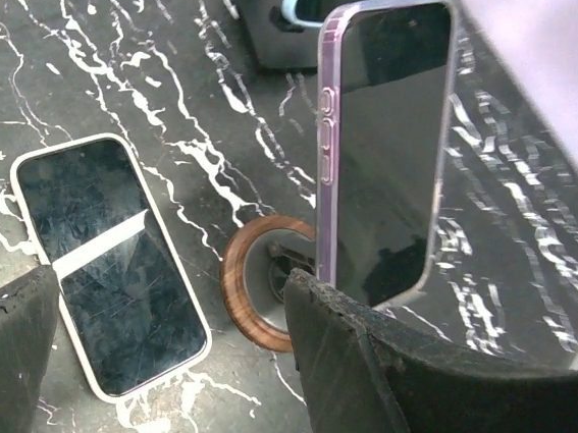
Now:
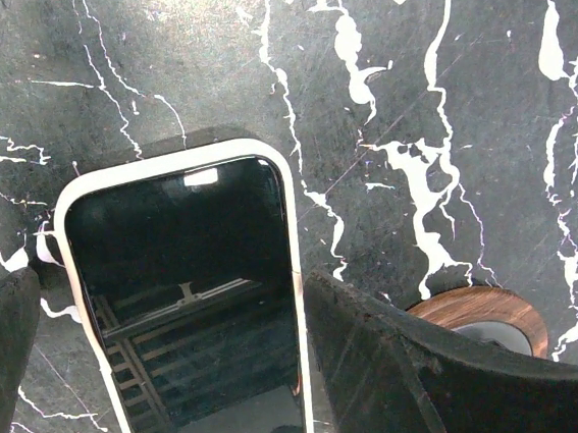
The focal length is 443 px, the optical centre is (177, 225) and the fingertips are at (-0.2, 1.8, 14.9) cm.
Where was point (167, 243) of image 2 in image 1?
[73, 182]
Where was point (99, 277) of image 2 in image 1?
[39, 204]
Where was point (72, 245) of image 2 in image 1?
[22, 186]
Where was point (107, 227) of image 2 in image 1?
[40, 175]
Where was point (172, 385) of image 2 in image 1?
[95, 280]
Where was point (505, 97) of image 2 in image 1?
[225, 120]
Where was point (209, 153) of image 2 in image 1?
[86, 139]
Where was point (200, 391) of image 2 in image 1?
[115, 284]
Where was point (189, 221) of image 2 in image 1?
[83, 170]
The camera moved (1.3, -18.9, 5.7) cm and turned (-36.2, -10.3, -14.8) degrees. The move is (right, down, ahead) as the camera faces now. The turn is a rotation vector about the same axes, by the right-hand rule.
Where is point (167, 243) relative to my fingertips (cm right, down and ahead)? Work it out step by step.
Match in image 1: (73, 182)
Lens distortion: small
Corrected for the turn = (73, 182) rotated by (36.2, 10.3, 14.8) degrees = (199, -187)
Disparity in y = -187 - 243 = -430 px
Pixels from centre = -187 - 225 = -412 px
Depth = (focal length * move down - pixels from centre * move ahead) / disparity = (443 * (-18.9) - (-412) * 5.7) / (-430) = (-8372.7 - (-2348.4)) / (-430) = -6024.3 / (-430) = 14.0 cm
Right of the camera = (x - centre x) * depth / focal length = (167 - 177) * 14.0 / 443 = -0.3 cm
Down from the camera = (y - centre y) * depth / focal length = (243 - 225) * 14.0 / 443 = 0.6 cm
Offset = (right, down, depth) - fingertips = (-0.3, 0.6, 14.0) - (-0.2, 1.8, 14.9) = (-0.1, -1.2, -0.9) cm
Between the fingers? maybe
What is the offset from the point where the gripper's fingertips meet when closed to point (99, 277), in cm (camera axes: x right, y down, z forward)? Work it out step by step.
Match in image 1: (39, 204)
Lens distortion: small
Corrected for the turn = (39, 204) rotated by (36.2, 10.3, 14.8) degrees = (152, -159)
Disparity in y = -159 - 277 = -436 px
Pixels from centre = -159 - 225 = -384 px
Depth = (focal length * move down - pixels from centre * move ahead) / disparity = (443 * (-18.9) - (-384) * 5.7) / (-436) = (-8372.7 - (-2188.8)) / (-436) = -6183.9 / (-436) = 14.2 cm
Right of the camera = (x - centre x) * depth / focal length = (99 - 177) * 14.2 / 443 = -2.5 cm
Down from the camera = (y - centre y) * depth / focal length = (277 - 225) * 14.2 / 443 = 1.7 cm
Offset = (right, down, depth) - fingertips = (-2.5, 1.7, 14.2) - (-0.2, 1.8, 14.9) = (-2.3, -0.1, -0.7) cm
Between the fingers? maybe
